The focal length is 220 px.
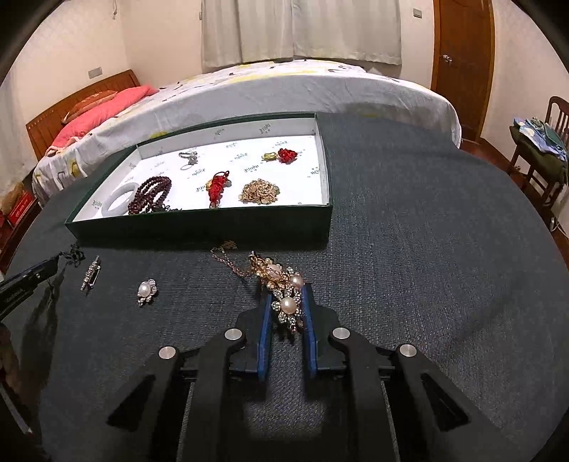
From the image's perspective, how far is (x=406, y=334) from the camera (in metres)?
0.110

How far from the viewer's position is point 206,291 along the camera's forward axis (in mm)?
144

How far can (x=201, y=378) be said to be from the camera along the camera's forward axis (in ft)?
0.164

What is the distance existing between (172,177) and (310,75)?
0.392 metres

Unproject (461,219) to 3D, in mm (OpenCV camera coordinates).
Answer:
(175, -19, 168)

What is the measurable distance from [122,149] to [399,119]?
2.709 ft

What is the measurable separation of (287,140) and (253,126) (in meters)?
0.059

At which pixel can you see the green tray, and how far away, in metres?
[199, 227], 0.160 metres

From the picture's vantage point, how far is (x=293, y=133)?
0.972 ft

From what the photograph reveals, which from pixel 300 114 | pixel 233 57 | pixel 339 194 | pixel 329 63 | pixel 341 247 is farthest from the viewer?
pixel 233 57

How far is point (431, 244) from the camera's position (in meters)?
0.153

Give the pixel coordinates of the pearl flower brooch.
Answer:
(285, 295)

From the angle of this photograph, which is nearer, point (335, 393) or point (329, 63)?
point (335, 393)

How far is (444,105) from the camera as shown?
1.235 ft

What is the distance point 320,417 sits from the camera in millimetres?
86

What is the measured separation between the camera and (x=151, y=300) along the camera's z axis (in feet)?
0.459

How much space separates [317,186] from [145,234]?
0.172 m

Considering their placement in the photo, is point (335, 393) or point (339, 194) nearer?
point (335, 393)

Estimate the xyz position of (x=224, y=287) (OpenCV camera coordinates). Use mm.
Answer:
(-44, 34, 146)
